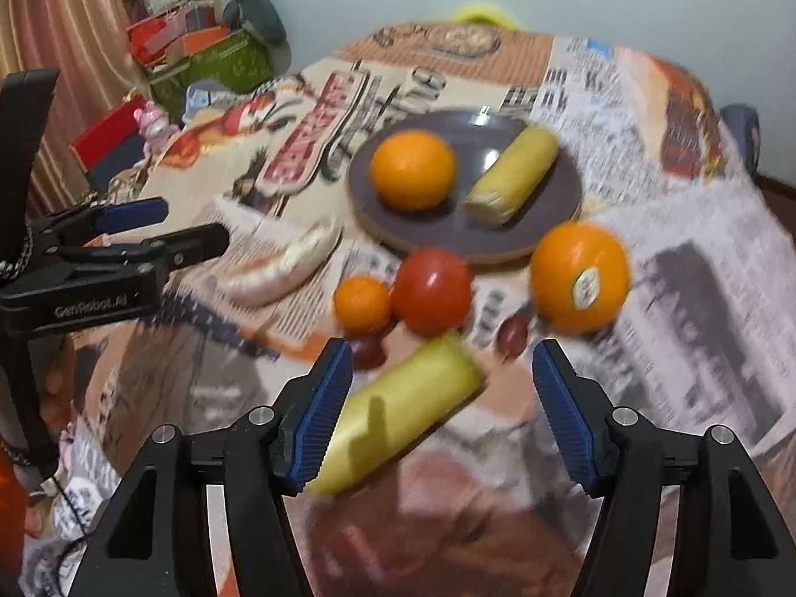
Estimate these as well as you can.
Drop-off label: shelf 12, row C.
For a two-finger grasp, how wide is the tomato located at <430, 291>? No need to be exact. 46 mm
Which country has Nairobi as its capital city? Kenya
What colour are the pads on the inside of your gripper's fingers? Blue
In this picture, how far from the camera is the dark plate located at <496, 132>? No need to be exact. 320 mm
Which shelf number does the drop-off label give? Shelf 12
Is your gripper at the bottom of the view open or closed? Your gripper is open, with a wide gap between its fingers.
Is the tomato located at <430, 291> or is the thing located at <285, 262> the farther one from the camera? The thing located at <285, 262>
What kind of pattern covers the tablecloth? It has a newspaper-style print with lettering and pictures.
